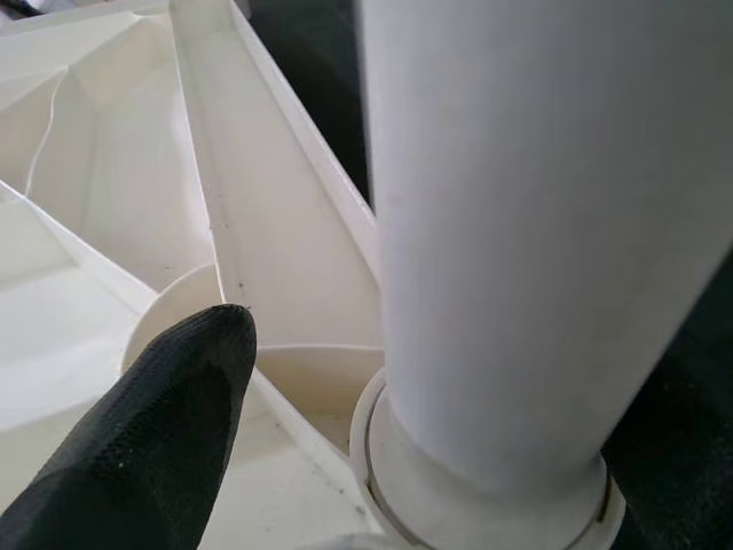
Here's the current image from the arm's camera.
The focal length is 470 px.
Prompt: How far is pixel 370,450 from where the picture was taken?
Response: 82 mm from the camera.

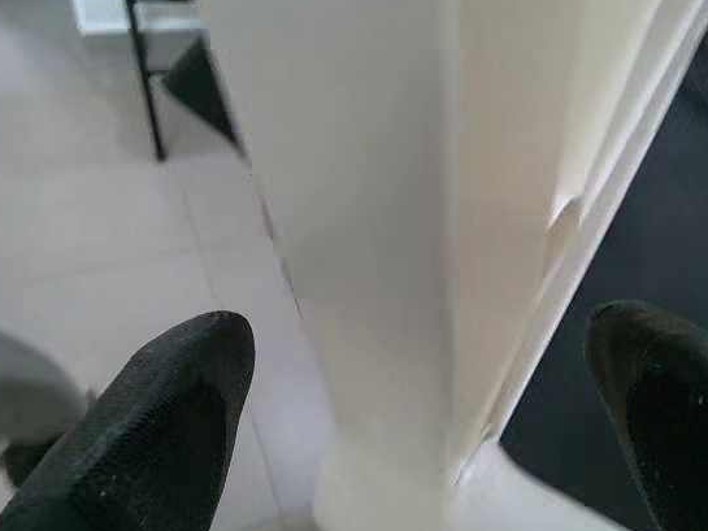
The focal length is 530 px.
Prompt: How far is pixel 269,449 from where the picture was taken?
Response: 841 mm from the camera.

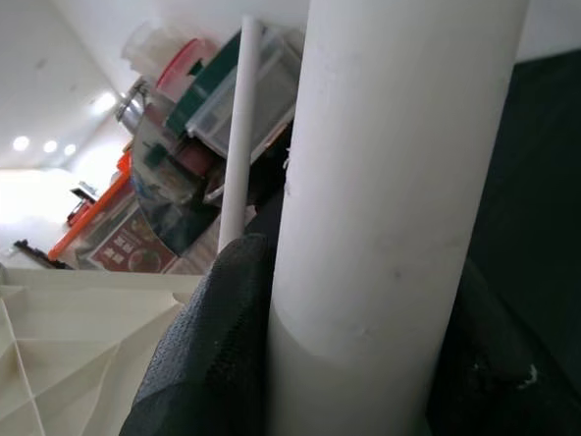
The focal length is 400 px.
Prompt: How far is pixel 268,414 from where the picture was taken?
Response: 68 mm from the camera.

